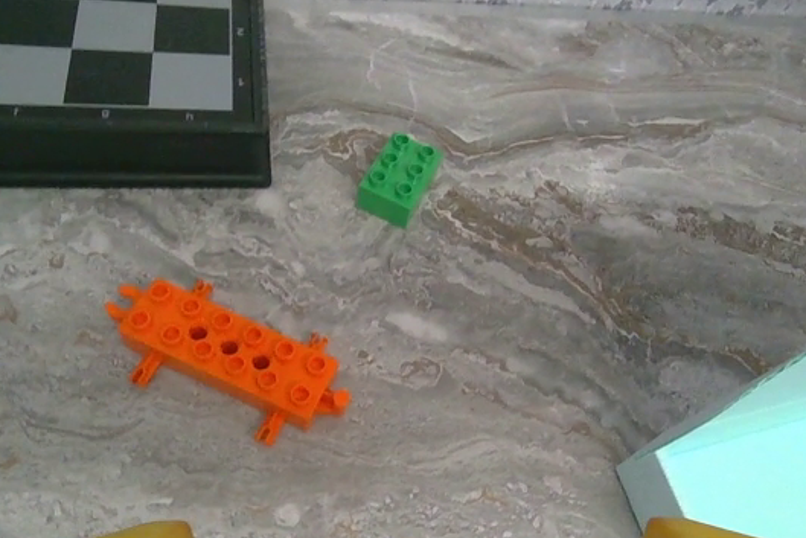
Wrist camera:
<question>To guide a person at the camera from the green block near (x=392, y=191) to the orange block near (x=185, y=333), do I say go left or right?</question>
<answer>left</answer>
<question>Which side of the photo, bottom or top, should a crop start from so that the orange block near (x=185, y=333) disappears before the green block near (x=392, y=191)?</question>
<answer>bottom</answer>
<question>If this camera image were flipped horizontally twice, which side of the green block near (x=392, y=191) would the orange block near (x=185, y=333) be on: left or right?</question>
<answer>left</answer>
